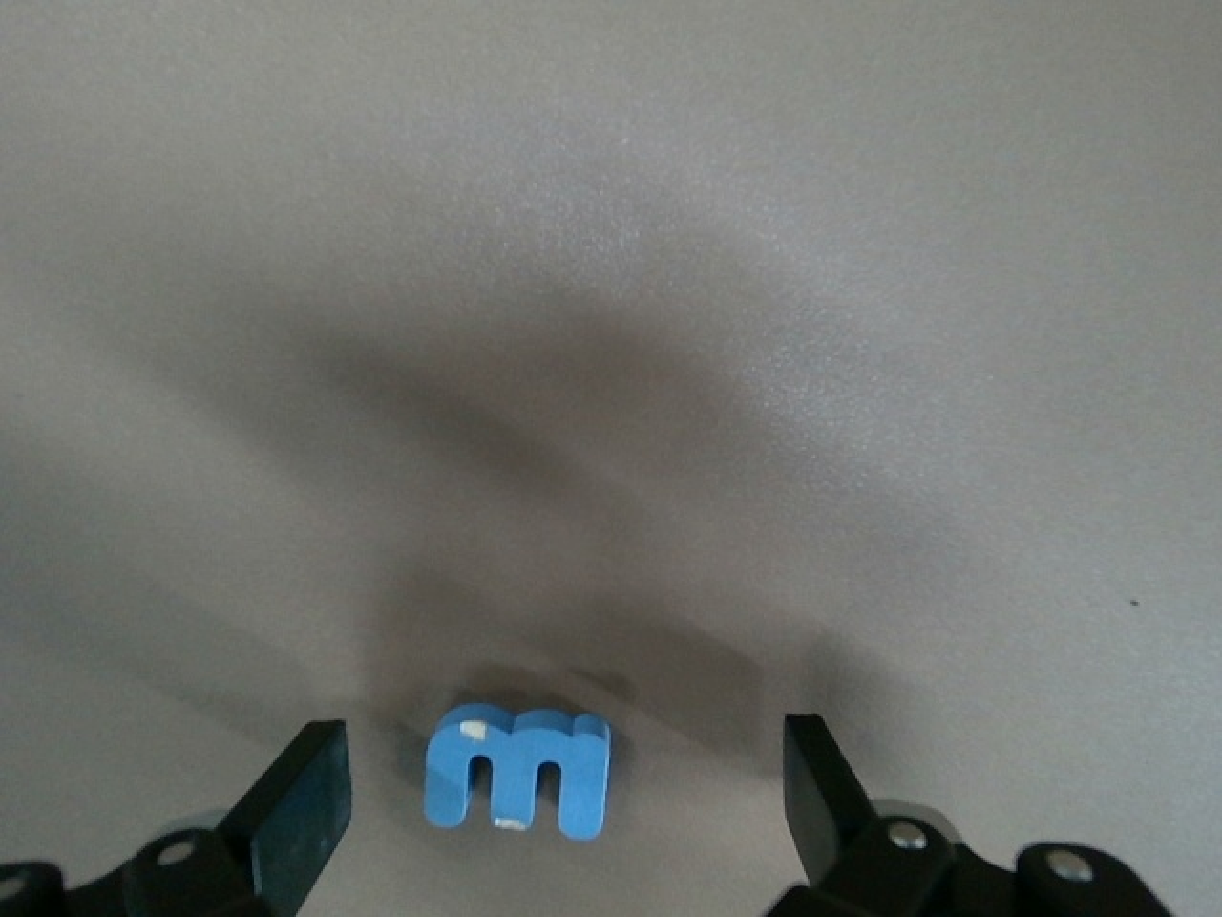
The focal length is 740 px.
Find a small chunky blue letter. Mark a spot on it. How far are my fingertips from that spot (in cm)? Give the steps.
Where the fingertips would meet: at (566, 730), depth ≈ 16.4 cm
Small chunky blue letter: at (518, 770), depth ≈ 14.5 cm
Ahead = object depth − fingertip depth = 14.5 − 16.4 = -1.9 cm
Right of the fingertips ≈ -0.8 cm
Down from the fingertips ≈ 0.1 cm
Distance = √(ahead² + right² + down²) = √((-1.9)² + (-0.8)² + 0.1²) = 2.1 cm
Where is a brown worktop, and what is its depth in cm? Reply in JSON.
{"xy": [764, 287], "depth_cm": 13.5}
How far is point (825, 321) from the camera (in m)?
0.136
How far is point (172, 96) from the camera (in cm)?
13.2
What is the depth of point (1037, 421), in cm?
13.9
